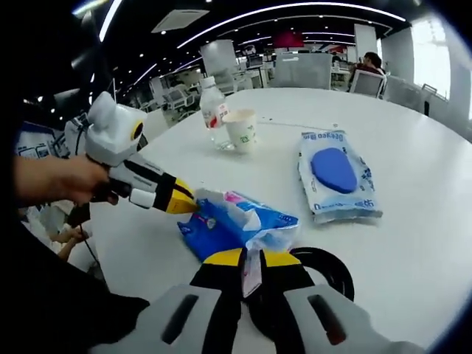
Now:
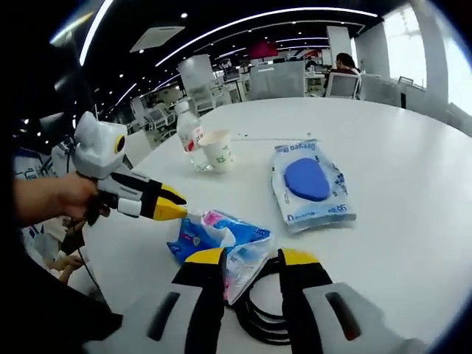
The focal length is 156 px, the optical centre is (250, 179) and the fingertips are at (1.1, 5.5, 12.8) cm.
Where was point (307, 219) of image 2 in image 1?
[334, 210]
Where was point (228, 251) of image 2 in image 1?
[252, 236]
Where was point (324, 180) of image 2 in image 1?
[351, 173]
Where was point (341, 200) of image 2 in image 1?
[368, 196]
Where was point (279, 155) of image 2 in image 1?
[306, 141]
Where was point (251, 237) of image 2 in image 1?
[276, 223]
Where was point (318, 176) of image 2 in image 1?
[345, 168]
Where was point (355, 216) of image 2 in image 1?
[382, 213]
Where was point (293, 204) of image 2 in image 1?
[320, 193]
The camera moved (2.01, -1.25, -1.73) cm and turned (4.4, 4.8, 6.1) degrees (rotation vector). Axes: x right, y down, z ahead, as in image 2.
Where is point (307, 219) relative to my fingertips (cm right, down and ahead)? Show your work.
Same point in image 1: (334, 210)
Lens distortion: too large to triangulate
Depth: about 19.7 cm
Right of the camera: about 7.7 cm
Down from the camera: about 5.4 cm
Offset = (right, down, depth) - fingertips = (7.7, 5.4, 19.7) - (1.1, 5.5, 12.8) = (6.6, -0.1, 6.9) cm
Between the fingers? no
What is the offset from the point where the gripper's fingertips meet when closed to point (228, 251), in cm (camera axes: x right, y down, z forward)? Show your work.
Same point in image 1: (252, 236)
Lens distortion: too large to triangulate
Depth: about 15.0 cm
Right of the camera: about -2.2 cm
Down from the camera: about 7.6 cm
Offset = (right, down, depth) - fingertips = (-2.2, 7.6, 15.0) - (1.1, 5.5, 12.8) = (-3.3, 2.1, 2.2) cm
Between the fingers? no
